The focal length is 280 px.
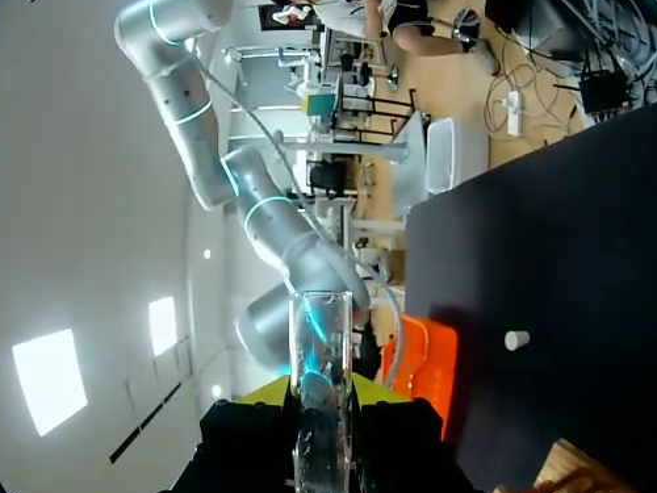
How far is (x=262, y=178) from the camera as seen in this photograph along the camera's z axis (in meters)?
0.546

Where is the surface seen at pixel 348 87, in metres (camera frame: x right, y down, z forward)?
(0.308, -2.310, 3.567)

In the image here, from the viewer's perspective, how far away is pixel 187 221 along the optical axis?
11.742 ft

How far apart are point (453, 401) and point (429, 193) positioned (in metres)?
1.737

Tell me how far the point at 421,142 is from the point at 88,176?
8.554ft

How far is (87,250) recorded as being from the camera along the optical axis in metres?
1.546

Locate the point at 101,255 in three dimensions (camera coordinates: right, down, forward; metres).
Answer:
(-1.854, 0.025, 1.738)

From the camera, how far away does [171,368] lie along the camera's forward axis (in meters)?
2.802

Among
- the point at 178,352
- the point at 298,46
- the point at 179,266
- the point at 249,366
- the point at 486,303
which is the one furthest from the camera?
the point at 249,366

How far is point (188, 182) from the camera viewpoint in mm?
3664

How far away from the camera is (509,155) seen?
114.7 cm

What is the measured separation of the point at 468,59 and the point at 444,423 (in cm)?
194.8

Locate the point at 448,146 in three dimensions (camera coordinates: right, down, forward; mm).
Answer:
(720, -612, 1497)

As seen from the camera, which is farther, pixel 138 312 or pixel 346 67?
pixel 346 67

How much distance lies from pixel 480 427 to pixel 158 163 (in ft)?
11.380

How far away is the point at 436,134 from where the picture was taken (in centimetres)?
147.2

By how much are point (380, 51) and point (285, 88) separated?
2.945m

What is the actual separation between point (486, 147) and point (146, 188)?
3.040m

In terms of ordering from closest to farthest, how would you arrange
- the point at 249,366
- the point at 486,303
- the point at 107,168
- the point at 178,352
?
the point at 486,303, the point at 107,168, the point at 178,352, the point at 249,366

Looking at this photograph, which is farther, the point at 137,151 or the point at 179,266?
the point at 179,266

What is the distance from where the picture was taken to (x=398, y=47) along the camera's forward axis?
249.0cm

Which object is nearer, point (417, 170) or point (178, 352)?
point (417, 170)

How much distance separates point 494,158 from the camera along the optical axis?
127.8 centimetres
